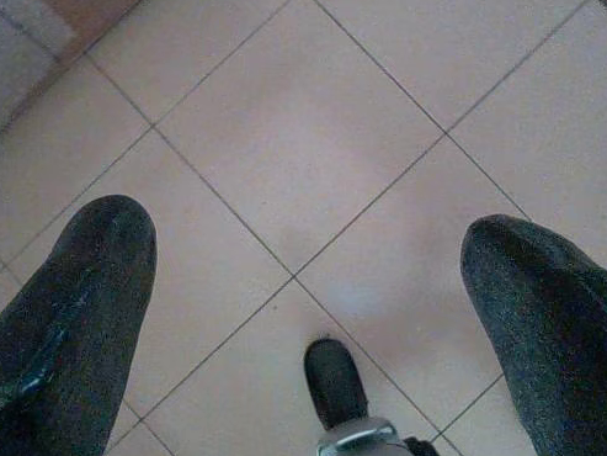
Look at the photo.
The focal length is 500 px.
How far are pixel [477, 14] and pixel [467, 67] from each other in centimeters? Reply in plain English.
Pixel [477, 14] and pixel [467, 67] sit about 7.5 centimeters from each other.
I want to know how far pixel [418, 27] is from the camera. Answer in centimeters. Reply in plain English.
Measured from the camera, pixel [418, 27] is 69.7 centimeters away.
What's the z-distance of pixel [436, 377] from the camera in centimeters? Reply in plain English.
The distance from the camera to pixel [436, 377] comes out to 67.6 centimeters.
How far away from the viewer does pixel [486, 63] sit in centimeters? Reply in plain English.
The estimated depth of pixel [486, 63] from the camera is 69.7 centimeters.
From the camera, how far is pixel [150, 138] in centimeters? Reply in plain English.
The estimated depth of pixel [150, 138] from the camera is 69.5 centimeters.
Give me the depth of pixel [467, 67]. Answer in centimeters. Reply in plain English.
Pixel [467, 67] lies at roughly 69.7 centimeters from the camera.
